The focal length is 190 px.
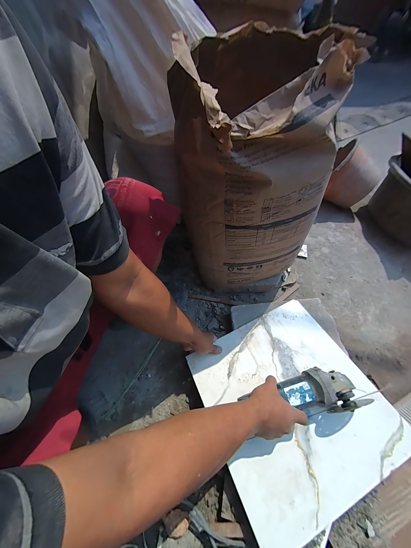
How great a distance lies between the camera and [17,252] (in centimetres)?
14.9

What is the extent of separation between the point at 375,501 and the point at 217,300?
56.6 cm

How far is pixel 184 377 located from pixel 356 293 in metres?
0.679

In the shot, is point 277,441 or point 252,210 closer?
point 252,210

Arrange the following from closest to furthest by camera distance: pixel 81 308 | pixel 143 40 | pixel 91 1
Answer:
1. pixel 81 308
2. pixel 91 1
3. pixel 143 40

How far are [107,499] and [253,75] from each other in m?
0.606

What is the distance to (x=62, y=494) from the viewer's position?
0.500ft

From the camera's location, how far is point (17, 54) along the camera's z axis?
12.9 cm

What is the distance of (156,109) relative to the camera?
1.382 feet

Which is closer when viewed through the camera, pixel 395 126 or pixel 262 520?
pixel 262 520

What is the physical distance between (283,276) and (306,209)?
0.361 metres

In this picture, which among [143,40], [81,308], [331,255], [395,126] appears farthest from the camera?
[395,126]

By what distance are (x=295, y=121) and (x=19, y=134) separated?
0.311 m

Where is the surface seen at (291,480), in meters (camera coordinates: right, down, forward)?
(0.177, 0.426, 0.385)

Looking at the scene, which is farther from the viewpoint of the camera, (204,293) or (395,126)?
(395,126)

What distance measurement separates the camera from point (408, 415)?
484mm

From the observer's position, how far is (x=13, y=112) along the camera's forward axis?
0.129 m

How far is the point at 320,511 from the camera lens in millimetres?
357

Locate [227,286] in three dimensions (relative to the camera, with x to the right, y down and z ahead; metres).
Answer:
(0.075, 0.044, 0.637)

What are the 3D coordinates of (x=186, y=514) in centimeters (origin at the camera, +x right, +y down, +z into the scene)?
(-4.2, 53.3, 41.5)

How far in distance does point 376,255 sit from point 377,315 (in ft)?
0.920

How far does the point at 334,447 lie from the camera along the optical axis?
0.410m

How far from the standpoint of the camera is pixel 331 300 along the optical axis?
67.8 cm
